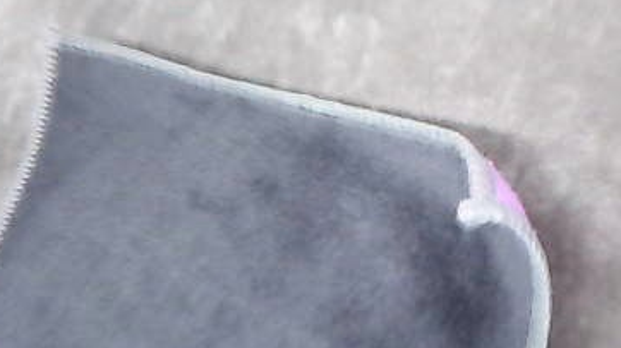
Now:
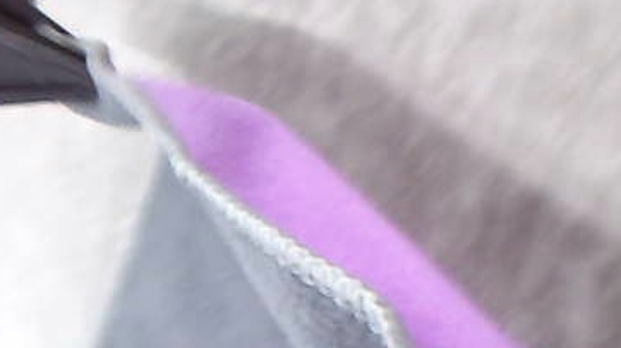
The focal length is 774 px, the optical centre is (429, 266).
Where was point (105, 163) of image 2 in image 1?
out of view
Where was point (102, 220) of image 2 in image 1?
out of view
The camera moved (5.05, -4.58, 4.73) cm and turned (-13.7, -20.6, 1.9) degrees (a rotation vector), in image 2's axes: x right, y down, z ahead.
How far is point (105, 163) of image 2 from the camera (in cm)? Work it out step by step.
In image 1: out of view, so can't triangulate
Depth by eye ≈ 36.0 cm
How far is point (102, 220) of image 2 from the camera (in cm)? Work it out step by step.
In image 1: out of view, so can't triangulate
Depth by eye ≈ 35.4 cm
